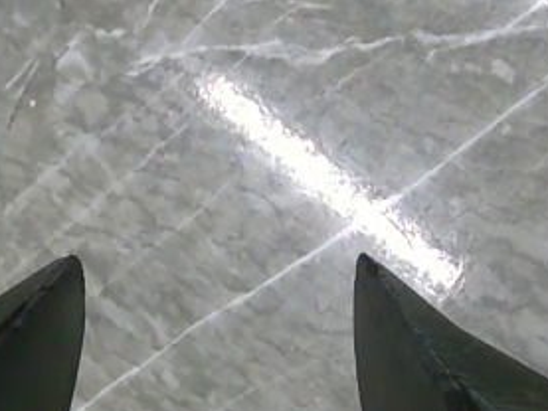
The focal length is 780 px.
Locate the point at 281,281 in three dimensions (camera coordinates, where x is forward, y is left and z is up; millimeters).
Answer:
(300, -3, -29)

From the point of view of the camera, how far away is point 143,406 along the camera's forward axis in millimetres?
345

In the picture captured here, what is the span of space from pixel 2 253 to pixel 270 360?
0.169 m

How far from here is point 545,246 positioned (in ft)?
0.801

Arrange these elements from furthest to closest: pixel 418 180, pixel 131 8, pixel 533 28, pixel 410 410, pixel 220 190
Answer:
1. pixel 131 8
2. pixel 220 190
3. pixel 418 180
4. pixel 533 28
5. pixel 410 410

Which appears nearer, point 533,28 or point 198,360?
point 533,28

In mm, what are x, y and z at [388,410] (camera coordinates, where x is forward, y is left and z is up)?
(112, -16, -29)

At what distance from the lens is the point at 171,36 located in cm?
32.5

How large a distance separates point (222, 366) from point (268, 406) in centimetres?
2.5

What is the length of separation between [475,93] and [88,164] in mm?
184

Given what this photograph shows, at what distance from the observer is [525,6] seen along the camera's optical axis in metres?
0.244

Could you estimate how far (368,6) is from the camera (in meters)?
0.274

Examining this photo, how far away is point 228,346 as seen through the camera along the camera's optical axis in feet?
1.038

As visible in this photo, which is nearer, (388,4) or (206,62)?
(388,4)

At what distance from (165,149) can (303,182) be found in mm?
70

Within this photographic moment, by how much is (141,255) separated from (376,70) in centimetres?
13.6

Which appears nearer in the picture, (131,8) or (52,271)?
(52,271)

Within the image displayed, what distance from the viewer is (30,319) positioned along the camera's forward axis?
0.366 feet

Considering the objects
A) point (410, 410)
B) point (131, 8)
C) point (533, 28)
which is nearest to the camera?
point (410, 410)

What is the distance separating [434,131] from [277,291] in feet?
0.286

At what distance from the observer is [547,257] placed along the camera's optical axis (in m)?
0.244

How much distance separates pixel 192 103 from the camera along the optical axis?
0.320m

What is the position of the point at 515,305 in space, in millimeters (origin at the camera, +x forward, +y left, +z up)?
(250, -76, -32)
